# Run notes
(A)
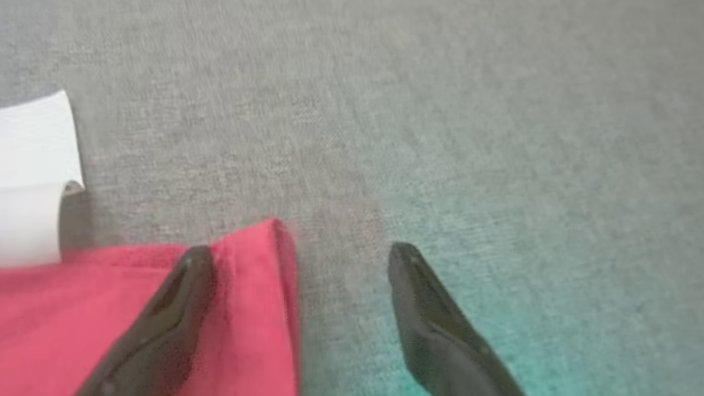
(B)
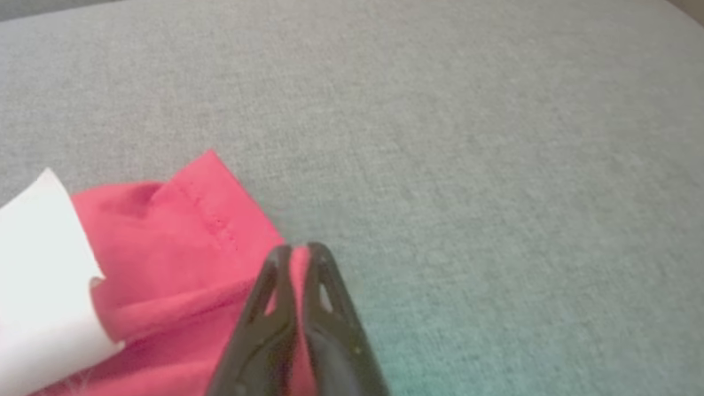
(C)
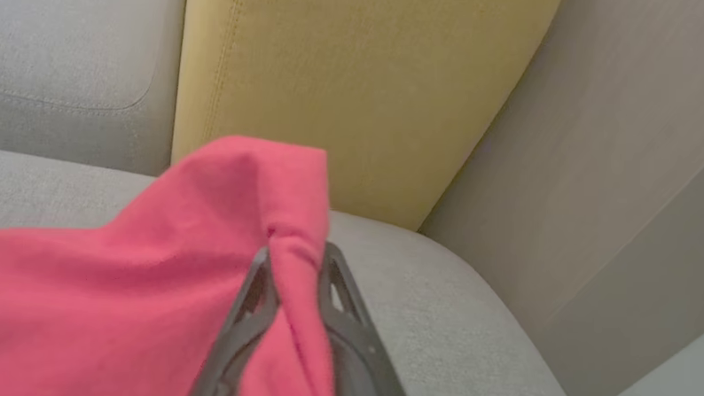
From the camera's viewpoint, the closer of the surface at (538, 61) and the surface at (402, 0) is the surface at (402, 0).
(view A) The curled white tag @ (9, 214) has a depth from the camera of nine centimetres.
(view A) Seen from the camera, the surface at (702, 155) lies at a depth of fifteen centimetres.
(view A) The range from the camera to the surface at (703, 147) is fifteen centimetres.
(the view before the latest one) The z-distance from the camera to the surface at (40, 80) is twenty centimetres.
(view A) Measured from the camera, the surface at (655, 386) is eleven centimetres away.
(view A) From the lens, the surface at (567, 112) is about fifteen centimetres away.
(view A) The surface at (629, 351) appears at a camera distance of eleven centimetres.
